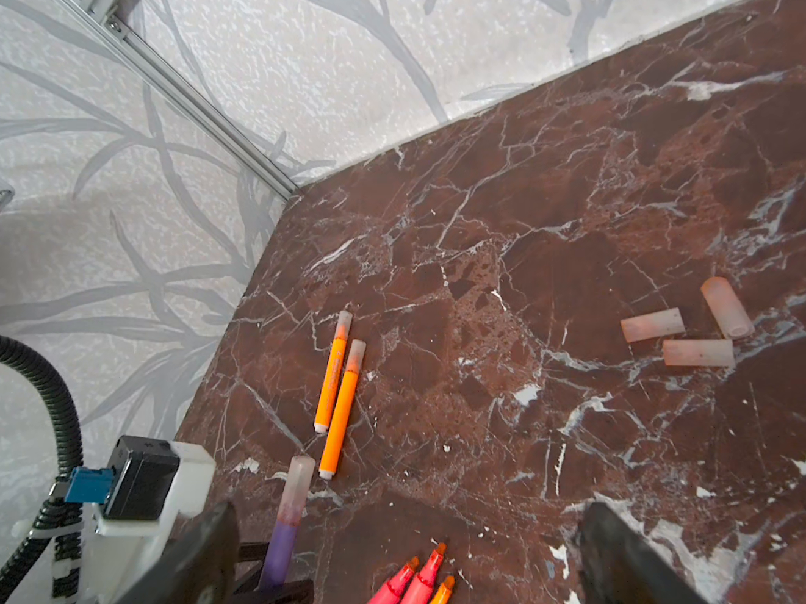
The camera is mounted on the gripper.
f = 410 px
In a horizontally flipped copy of this image, which side of the pale pinkish pen cap at (660, 323) would the orange pen at (335, 440) be on, right or left?
Options: left | right
Answer:
right
If this photo were flipped top-to-bottom, would the pale pinkish pen cap at (660, 323) be to the right or left of the red pen at (388, 595)?
Options: right | left
Answer:
right
Sorting by position in the frame with the highest in the image listed first, which of the pale pinkish pen cap at (660, 323) or the red pen at (388, 595) comes first?
Options: the red pen | the pale pinkish pen cap
Answer:
the pale pinkish pen cap
A list sorted from nearest to farthest from the camera puts the orange pen at (335, 440) before the pale pinkish pen cap at (660, 323). Is that order wrong or correct?
Options: correct | wrong
Answer:
wrong
